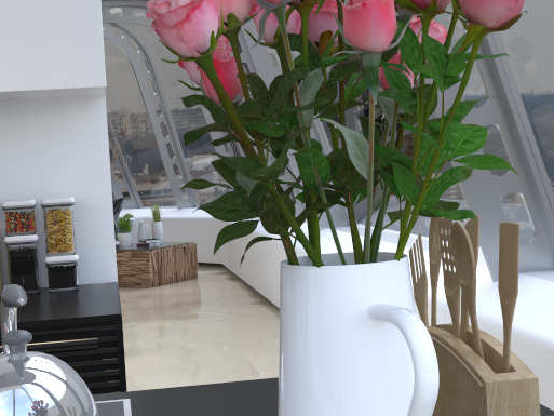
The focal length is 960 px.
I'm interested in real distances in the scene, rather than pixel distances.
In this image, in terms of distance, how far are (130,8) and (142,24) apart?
235 mm

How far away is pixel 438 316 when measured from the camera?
402cm

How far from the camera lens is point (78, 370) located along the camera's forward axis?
103 inches

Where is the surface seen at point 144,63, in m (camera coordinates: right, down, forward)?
(-1.78, -1.94, 12.75)

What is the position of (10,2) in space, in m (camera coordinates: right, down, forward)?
(-0.84, -0.65, 2.98)

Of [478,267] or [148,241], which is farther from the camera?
[148,241]

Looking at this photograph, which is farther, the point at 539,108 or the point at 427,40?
the point at 539,108

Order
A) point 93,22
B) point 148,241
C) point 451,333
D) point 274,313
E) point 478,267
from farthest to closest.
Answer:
point 148,241 > point 274,313 > point 478,267 > point 93,22 > point 451,333

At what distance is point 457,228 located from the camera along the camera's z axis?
1.15 meters

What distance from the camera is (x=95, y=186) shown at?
3.39 metres

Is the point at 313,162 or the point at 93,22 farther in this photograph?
the point at 93,22

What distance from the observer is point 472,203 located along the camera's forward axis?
393 cm

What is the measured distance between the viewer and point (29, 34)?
2997 millimetres

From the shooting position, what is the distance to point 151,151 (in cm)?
1339

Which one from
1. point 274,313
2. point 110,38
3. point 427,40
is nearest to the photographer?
point 427,40

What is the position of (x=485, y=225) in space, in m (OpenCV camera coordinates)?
(0.85, 0.07, 3.94)

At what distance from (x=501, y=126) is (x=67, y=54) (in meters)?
1.84

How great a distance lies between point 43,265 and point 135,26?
363 inches

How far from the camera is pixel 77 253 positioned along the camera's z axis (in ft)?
10.8

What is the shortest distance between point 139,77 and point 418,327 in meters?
12.0

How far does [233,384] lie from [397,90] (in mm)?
907

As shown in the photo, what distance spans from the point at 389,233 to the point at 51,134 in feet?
11.3

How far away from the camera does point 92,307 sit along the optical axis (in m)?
2.77
